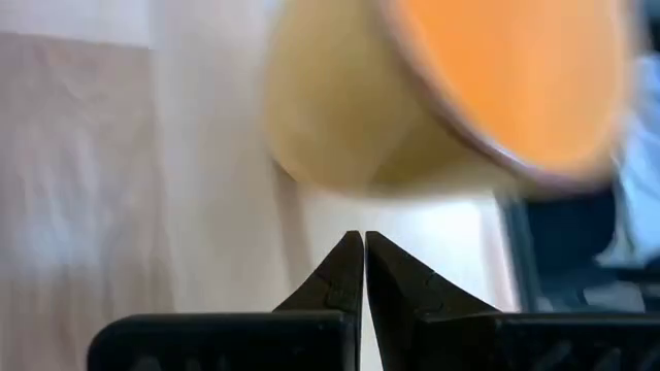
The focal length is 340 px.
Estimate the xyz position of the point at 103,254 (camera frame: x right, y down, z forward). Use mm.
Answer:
(-84, 24, 120)

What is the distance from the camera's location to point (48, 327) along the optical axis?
0.109 metres

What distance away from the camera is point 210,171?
14.6 centimetres

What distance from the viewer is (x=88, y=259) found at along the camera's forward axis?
0.386ft

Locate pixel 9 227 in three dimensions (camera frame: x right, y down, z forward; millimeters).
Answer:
(-106, 13, 108)

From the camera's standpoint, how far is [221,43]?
0.511 ft

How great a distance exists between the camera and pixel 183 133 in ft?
0.466

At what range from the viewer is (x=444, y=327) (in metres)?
0.049

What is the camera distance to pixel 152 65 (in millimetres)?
139

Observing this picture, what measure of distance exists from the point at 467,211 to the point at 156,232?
19.2cm

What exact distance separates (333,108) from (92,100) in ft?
0.321

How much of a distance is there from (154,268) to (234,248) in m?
0.032

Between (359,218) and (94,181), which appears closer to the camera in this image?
(94,181)

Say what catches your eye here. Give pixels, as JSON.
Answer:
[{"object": "orange-lined mug", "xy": [443, 93]}]

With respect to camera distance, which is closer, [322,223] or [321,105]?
[321,105]

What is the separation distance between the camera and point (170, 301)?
0.129 m

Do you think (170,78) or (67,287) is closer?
(67,287)

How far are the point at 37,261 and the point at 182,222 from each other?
0.046 metres
